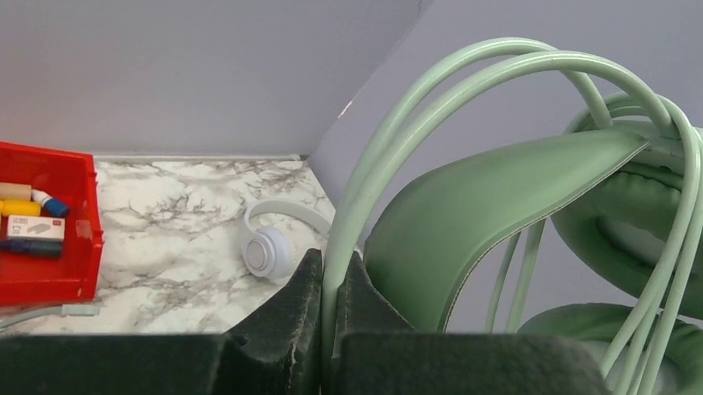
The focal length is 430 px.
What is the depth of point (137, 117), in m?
0.638
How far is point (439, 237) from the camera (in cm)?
12.6
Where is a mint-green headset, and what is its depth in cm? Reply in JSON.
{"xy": [659, 204], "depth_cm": 17.4}
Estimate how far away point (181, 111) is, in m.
0.674
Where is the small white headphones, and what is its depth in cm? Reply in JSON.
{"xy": [265, 244], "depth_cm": 65.1}
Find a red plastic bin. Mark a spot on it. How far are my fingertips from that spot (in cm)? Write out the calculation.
Where the fingertips would meet: pixel (334, 259), depth ≈ 14.9 cm
Red plastic bin: pixel (35, 279), depth ≈ 45.1 cm
Ahead = object depth − fingertip depth = 45.1 − 14.9 = 30.2 cm
Right of the fingertips ≈ -33.0 cm
Down from the fingertips ≈ 6.1 cm
Straight-line distance = √(ahead² + right² + down²) = √(30.2² + (-33.0)² + 6.1²) = 45.1 cm
